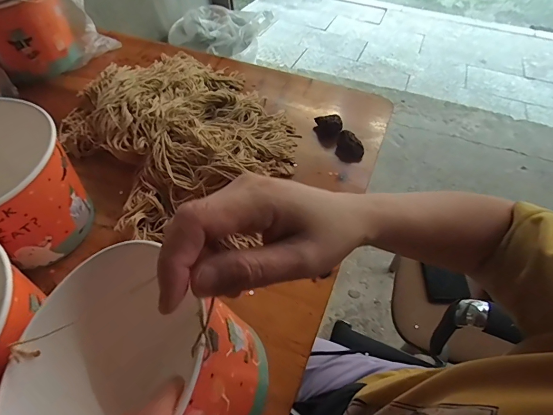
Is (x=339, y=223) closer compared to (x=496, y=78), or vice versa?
(x=339, y=223)

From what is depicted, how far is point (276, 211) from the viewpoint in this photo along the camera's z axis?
7.02 inches

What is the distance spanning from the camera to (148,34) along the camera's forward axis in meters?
1.201

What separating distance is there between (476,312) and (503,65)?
2.092m

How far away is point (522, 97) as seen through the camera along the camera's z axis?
1.815 m

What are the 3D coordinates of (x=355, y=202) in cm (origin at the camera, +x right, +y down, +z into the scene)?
(5.1, -0.3, 23.0)

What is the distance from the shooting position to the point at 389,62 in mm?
1928

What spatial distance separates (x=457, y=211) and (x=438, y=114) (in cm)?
141.4

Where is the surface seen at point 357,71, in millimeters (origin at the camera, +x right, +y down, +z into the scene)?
(421, -705, 1855)

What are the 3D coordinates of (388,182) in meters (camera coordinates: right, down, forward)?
(0.439, -0.098, 1.398)

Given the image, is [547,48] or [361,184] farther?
[547,48]

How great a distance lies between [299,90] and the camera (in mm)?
610

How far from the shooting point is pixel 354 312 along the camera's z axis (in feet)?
3.629

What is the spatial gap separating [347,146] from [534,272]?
29.4 centimetres

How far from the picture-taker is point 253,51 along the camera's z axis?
120.4cm

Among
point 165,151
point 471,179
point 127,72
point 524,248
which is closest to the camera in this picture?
point 524,248

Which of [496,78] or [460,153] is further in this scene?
[496,78]

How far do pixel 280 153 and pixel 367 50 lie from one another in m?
1.779

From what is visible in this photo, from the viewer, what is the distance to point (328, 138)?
538 millimetres

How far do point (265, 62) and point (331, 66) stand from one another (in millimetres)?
365

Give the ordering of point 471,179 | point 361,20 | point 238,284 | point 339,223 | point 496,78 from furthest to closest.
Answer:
point 361,20
point 496,78
point 471,179
point 339,223
point 238,284

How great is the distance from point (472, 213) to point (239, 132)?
11.88 inches

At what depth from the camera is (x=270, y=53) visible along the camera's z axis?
6.117 ft
